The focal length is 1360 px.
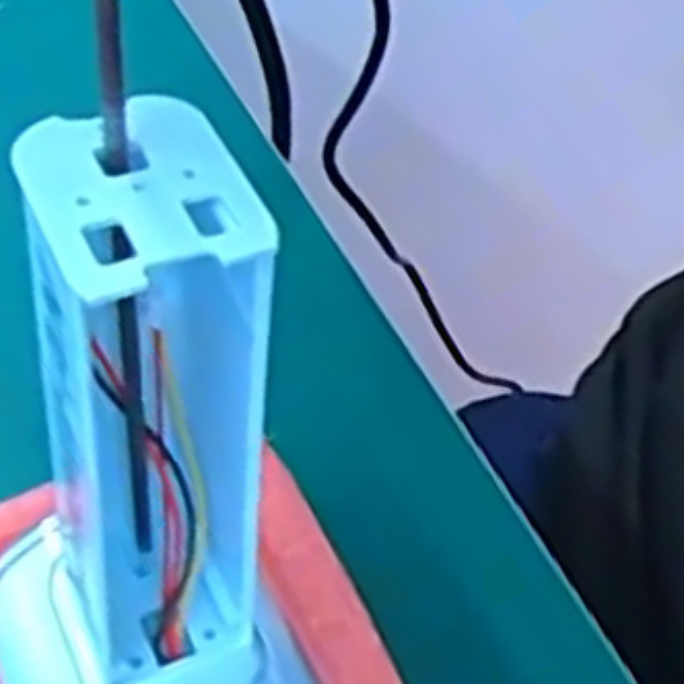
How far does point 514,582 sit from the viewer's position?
30.7cm

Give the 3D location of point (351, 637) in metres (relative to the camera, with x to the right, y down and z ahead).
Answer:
(0.001, 0.053, 0.258)

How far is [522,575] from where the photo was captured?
0.308m

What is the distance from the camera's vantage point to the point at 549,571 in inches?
12.19

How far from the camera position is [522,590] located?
0.307 metres

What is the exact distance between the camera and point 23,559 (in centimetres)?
24.5

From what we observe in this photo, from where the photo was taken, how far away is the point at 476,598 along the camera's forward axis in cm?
30.4

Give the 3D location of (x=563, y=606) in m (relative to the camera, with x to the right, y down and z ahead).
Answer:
(0.047, 0.055, 0.307)

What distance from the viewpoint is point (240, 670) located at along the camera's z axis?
0.226 metres

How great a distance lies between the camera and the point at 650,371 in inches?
16.60

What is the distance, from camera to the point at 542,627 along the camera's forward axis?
30.4cm

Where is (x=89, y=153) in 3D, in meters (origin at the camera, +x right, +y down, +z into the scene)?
(-0.031, -0.023, 0.165)
